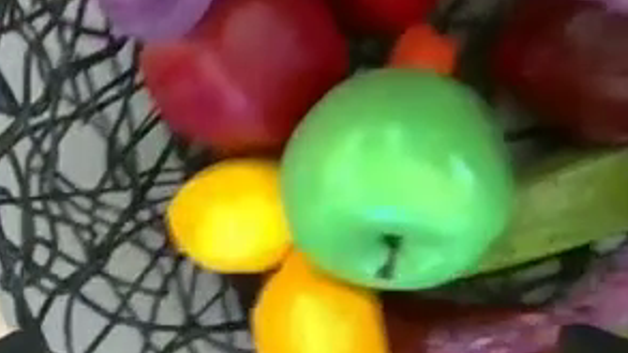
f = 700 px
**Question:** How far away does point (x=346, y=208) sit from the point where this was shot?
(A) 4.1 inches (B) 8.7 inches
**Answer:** (B) 8.7 inches

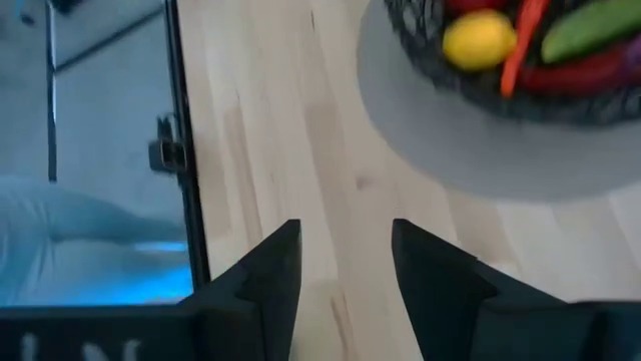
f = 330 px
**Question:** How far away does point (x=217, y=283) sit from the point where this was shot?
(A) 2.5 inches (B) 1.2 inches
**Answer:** (A) 2.5 inches

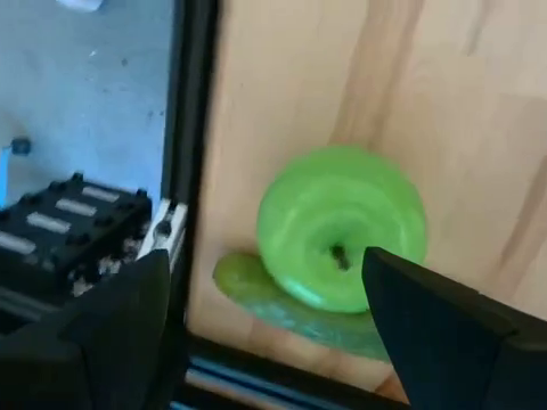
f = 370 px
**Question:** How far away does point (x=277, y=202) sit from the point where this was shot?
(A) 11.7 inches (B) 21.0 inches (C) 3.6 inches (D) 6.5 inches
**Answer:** (D) 6.5 inches

